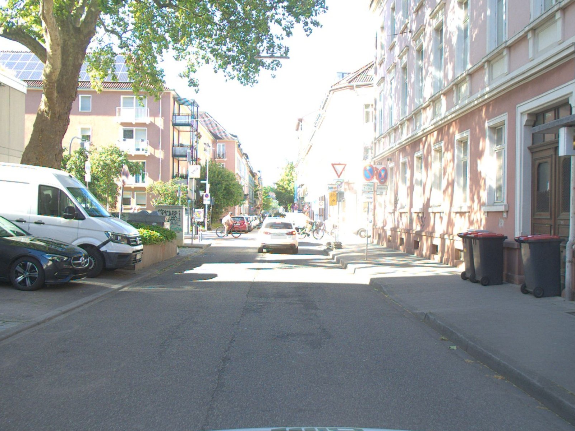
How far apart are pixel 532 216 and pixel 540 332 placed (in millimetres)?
5603

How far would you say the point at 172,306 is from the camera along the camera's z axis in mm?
10400

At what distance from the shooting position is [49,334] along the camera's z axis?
7818 millimetres

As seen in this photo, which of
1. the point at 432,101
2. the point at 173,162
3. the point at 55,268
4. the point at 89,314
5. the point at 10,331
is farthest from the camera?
the point at 173,162

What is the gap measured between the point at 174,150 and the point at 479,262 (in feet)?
146

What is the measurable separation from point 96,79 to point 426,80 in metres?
17.4

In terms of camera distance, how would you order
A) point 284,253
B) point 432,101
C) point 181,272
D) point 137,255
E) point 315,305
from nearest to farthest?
point 315,305 < point 137,255 < point 181,272 < point 432,101 < point 284,253

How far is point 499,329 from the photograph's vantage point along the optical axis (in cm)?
767

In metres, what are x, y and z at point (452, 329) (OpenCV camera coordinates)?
(2.24, 1.47, 7.90)

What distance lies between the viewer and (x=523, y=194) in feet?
40.5

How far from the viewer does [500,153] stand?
14.2 meters

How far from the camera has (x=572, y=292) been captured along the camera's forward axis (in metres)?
9.82

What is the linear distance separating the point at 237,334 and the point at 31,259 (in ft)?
19.0

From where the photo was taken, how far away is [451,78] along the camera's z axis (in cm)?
1744

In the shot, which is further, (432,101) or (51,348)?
(432,101)

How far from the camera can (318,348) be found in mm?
7074

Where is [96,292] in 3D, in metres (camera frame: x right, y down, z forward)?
(-3.97, 1.53, 12.05)

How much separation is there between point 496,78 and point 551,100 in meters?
3.05

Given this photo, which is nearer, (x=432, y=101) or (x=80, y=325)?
(x=80, y=325)

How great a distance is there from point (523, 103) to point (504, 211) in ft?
7.82

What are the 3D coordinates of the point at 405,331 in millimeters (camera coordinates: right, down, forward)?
(1648, 1552, 8129)

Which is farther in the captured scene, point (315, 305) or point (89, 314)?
point (315, 305)

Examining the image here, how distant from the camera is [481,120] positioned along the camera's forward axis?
48.7 ft
